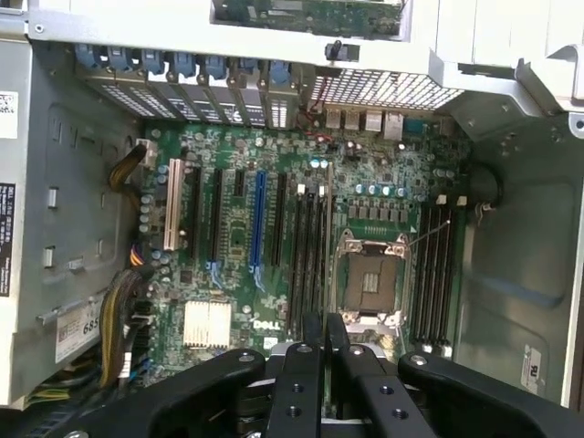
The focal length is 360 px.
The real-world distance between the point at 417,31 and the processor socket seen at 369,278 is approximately 10.3 in.
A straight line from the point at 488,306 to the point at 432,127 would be 7.0 in long.
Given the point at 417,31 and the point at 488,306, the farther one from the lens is the point at 417,31.
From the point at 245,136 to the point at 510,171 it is 9.4 in.
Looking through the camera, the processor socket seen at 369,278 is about 14.2 in away.
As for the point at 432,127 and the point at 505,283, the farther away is the point at 432,127.
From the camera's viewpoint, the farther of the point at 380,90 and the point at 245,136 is the point at 245,136.
